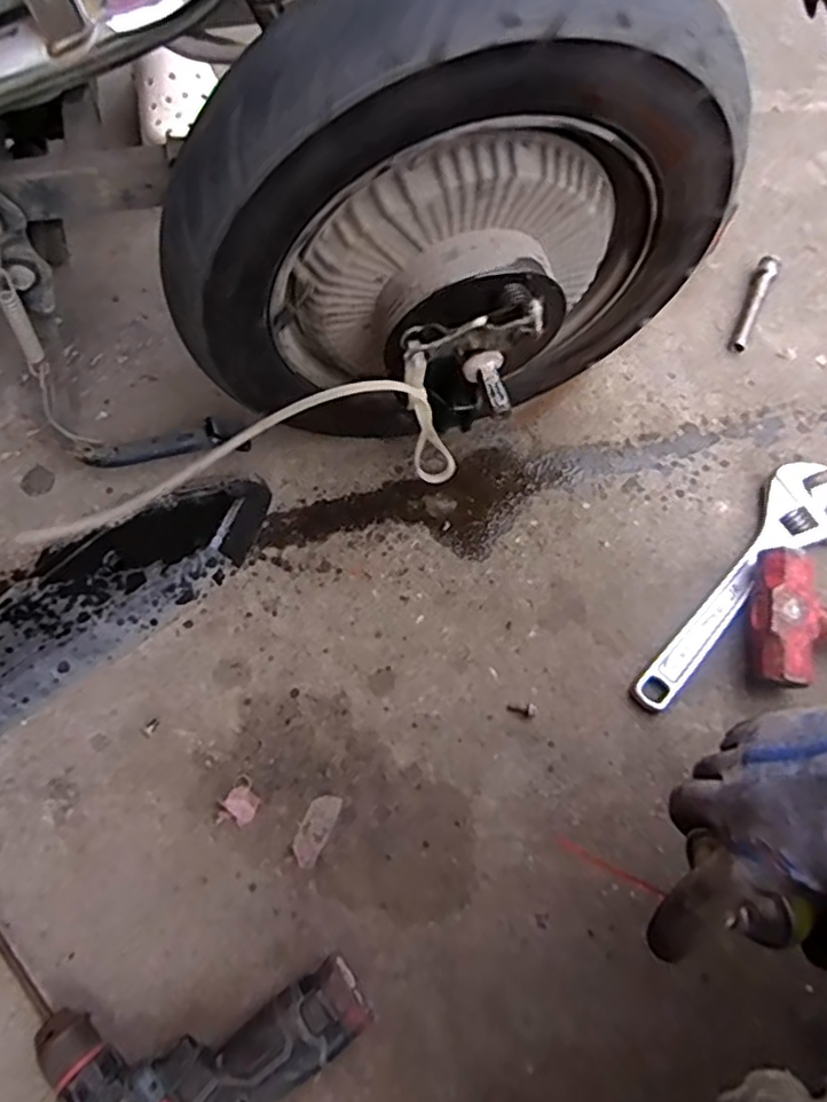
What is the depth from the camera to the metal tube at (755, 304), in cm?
74.3
